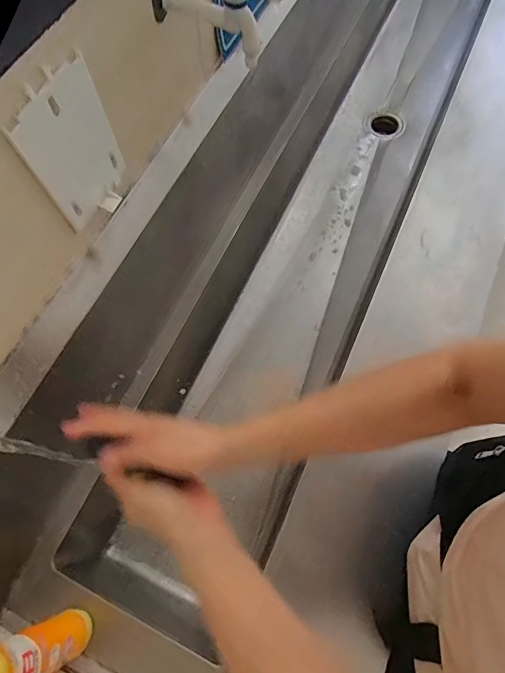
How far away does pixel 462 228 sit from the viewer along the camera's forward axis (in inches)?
31.44

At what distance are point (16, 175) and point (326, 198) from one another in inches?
32.22

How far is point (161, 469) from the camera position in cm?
33.7

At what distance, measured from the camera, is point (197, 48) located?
0.568 meters

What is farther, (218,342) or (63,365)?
(218,342)

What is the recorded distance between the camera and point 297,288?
988 mm

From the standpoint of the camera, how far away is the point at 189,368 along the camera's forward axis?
0.927 meters

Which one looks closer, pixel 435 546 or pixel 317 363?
pixel 435 546

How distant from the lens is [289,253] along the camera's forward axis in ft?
3.330

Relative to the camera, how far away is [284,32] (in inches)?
31.55

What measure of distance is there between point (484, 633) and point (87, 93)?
1.873ft

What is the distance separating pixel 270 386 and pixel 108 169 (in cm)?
57.0

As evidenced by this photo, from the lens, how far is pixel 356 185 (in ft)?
3.570

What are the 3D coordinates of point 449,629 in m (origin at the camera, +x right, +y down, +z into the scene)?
(0.167, 0.248, 0.326)

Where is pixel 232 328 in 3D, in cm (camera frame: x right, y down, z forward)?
(-4.7, -1.7, 91.8)

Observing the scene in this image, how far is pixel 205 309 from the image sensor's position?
3.198 feet

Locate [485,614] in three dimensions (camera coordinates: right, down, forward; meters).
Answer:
(0.164, 0.196, 0.272)

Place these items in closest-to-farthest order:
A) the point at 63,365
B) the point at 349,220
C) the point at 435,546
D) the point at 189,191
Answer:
1. the point at 435,546
2. the point at 63,365
3. the point at 189,191
4. the point at 349,220

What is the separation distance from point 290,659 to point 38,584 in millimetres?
499

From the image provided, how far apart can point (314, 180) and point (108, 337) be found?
2.322ft

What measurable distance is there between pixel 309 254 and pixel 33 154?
2.415ft

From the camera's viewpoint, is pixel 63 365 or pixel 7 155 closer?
pixel 7 155

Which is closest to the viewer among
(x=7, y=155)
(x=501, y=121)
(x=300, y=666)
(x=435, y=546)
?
(x=300, y=666)
